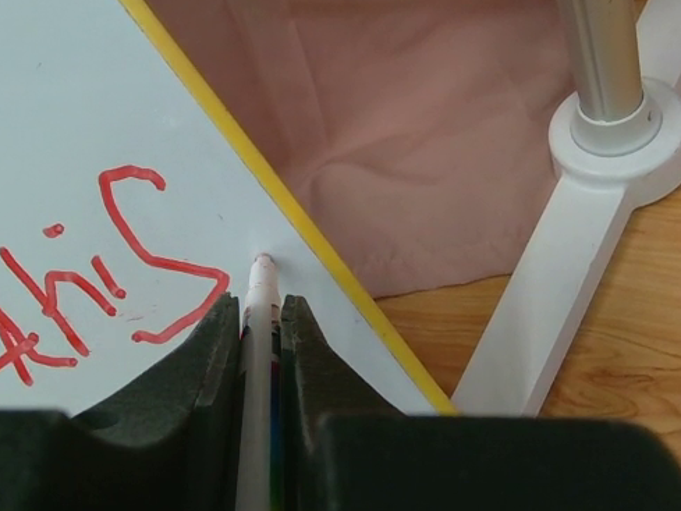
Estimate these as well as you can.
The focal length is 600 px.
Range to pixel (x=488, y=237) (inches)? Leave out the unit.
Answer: 11.8
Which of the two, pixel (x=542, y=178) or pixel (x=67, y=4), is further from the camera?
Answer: pixel (x=542, y=178)
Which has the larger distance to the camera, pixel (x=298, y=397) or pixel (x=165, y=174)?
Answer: pixel (x=165, y=174)
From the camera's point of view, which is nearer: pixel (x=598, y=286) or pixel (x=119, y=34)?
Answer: pixel (x=119, y=34)
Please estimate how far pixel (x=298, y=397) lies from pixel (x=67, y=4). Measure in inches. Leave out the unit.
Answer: 5.3
